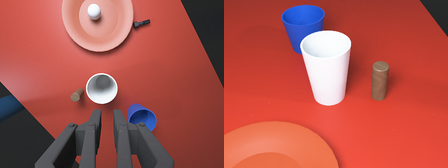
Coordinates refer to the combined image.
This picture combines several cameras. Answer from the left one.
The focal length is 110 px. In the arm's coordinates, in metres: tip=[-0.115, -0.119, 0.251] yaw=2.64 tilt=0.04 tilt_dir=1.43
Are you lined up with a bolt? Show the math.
Bolt: at (140, 23)
Where the gripper would land: (107, 80)
Offset right in the picture ≈ 0.106 m
Offset up in the picture ≈ 0.189 m
Picture right, in the arm's axes = (cos(yaw), sin(yaw)) = (cos(2.64), sin(2.64)) = (-0.877, 0.481)
Picture up, in the arm's axes = (-sin(yaw), cos(yaw)) = (-0.481, -0.877)
Move = offset right × picture right + offset up × picture up = 0.106 × (-0.877, 0.481) + 0.189 × (-0.481, -0.877) = (-0.184, -0.115) m
New position = tip + move = (-0.115, -0.119) + (-0.184, -0.115) = (-0.299, -0.234) m
Distance to move = √((-0.184)² + (-0.115)²) = 0.217 m
Lined up (within 0.02 m)? 0.217 ≥ 0.02, so no
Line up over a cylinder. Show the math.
Cylinder: at (77, 94)
Where the gripper would land: (107, 80)
Offset right in the picture ≈ -0.088 m
Offset up in the picture ≈ -0.032 m
Picture right, in the arm's axes = (cos(yaw), sin(yaw)) = (cos(2.64), sin(2.64)) = (-0.877, 0.481)
Picture up, in the arm's axes = (-sin(yaw), cos(yaw)) = (-0.481, -0.877)
Move = offset right × picture right + offset up × picture up = -0.088 × (-0.877, 0.481) + (-0.032) × (-0.481, -0.877) = (0.093, -0.014) m
New position = tip + move = (-0.115, -0.119) + (0.093, -0.014) = (-0.022, -0.133) m
Distance to move = √(0.093² + (-0.014)²) = 0.094 m
Lined up already (within 0.02 m)? 0.094 ≥ 0.02, so no
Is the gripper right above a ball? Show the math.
Ball: at (94, 11)
Where the gripper would land: (107, 80)
Offset right in the picture ≈ -0.038 m
Offset up in the picture ≈ 0.206 m
Picture right, in the arm's axes = (cos(yaw), sin(yaw)) = (cos(2.64), sin(2.64)) = (-0.877, 0.481)
Picture up, in the arm's axes = (-sin(yaw), cos(yaw)) = (-0.481, -0.877)
Move = offset right × picture right + offset up × picture up = -0.038 × (-0.877, 0.481) + 0.206 × (-0.481, -0.877) = (-0.066, -0.199) m
New position = tip + move = (-0.115, -0.119) + (-0.066, -0.199) = (-0.181, -0.318) m
Distance to move = √((-0.066)² + (-0.199)²) = 0.210 m
Lined up (within 0.02 m)? 0.210 ≥ 0.02, so no
